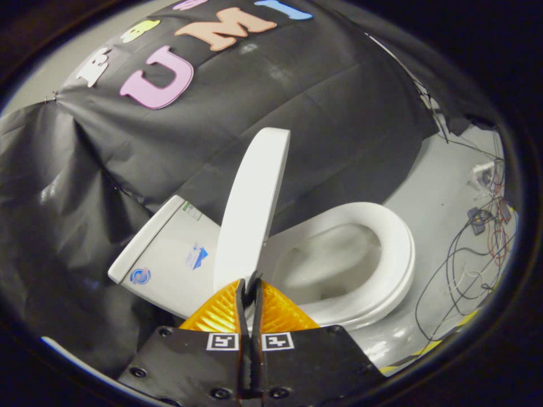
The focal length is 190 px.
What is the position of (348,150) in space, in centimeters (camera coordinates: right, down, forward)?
(30.3, -23.8, 65.1)

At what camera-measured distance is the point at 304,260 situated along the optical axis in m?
0.453

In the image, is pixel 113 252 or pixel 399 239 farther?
pixel 113 252

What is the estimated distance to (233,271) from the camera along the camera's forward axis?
13.3 centimetres

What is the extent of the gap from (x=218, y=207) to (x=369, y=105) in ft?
2.587

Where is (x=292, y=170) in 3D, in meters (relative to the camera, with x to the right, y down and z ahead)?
(0.078, -0.141, 0.677)

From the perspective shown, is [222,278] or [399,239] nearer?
[222,278]

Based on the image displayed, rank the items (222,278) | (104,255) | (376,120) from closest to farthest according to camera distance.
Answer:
(222,278) → (104,255) → (376,120)

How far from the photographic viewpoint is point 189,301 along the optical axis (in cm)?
33.6

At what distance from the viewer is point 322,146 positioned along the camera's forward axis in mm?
640

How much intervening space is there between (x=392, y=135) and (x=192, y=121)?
0.811m

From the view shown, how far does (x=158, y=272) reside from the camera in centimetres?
32.1

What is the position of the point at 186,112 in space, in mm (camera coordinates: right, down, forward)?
(-295, -384, 541)

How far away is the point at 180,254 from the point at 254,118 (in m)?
0.538

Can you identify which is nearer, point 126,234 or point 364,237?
point 364,237

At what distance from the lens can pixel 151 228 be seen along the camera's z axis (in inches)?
14.33

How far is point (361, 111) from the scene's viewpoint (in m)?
0.579

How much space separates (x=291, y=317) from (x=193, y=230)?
1.432 feet

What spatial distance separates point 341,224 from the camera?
402mm

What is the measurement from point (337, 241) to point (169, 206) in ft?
1.458

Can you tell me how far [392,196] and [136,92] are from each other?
1.236m

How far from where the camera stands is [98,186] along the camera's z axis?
473 millimetres

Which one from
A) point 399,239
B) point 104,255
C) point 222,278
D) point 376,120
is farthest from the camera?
point 376,120
